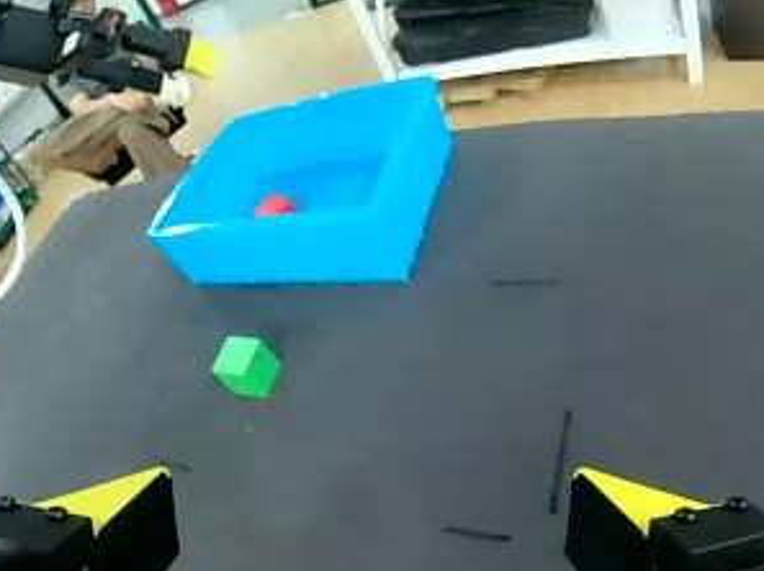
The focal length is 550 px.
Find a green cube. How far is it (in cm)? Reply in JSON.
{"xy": [245, 366], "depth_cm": 35.1}
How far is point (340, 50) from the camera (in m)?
2.672
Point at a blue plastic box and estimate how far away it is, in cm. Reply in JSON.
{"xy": [345, 243], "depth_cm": 36.5}
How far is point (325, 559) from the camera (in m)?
0.271
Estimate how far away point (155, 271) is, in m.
0.532
